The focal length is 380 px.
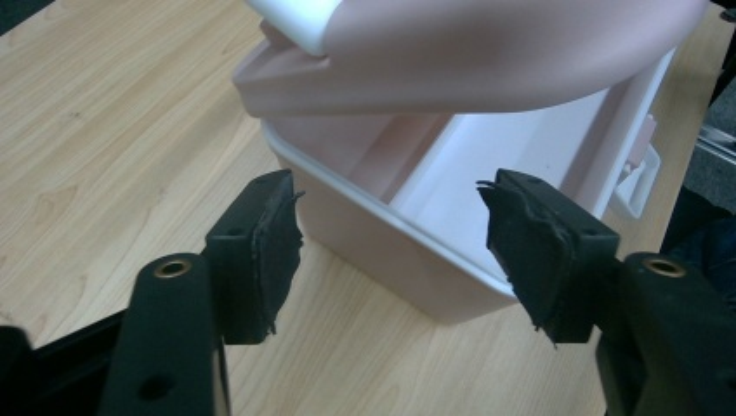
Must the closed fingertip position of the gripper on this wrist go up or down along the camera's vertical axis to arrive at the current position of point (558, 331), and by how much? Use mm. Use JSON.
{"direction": "down", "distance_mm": 32}

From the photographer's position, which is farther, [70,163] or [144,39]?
[144,39]

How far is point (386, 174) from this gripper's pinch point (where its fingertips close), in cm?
9.3

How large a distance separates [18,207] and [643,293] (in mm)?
388

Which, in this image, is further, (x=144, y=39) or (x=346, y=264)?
(x=144, y=39)

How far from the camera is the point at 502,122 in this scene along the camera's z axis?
21.7 cm

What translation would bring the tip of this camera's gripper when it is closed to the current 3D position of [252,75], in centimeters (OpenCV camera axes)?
(-4.8, -4.6, 3.4)

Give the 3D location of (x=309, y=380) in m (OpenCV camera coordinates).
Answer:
(-0.039, 0.114, 0.249)

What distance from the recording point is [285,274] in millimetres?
94

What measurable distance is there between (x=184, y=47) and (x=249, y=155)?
14.3 cm

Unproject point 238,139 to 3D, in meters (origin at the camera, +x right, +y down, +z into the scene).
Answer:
(-0.111, -0.059, 0.322)

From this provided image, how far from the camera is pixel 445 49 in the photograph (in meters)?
0.091

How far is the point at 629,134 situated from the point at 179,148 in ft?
1.037

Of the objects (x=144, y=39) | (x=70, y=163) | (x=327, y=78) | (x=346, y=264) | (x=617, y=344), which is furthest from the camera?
(x=144, y=39)

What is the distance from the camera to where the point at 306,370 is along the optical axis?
0.251 m

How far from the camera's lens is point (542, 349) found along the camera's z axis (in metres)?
0.264

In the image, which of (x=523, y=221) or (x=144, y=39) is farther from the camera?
(x=144, y=39)

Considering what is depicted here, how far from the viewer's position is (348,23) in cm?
10.4

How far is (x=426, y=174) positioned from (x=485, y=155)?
0.038 meters

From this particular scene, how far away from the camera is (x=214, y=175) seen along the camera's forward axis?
307mm

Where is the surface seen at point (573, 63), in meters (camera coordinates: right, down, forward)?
(0.044, -0.031, 0.080)

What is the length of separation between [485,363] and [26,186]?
0.374 metres

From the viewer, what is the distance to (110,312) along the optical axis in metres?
0.260

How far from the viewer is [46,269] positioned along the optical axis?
0.886ft

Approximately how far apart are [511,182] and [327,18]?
0.229 feet

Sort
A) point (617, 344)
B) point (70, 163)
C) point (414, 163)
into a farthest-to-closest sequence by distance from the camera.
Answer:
point (70, 163) → point (414, 163) → point (617, 344)

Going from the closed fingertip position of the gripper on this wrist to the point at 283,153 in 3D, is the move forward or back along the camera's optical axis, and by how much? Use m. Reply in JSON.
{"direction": "forward", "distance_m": 0.066}
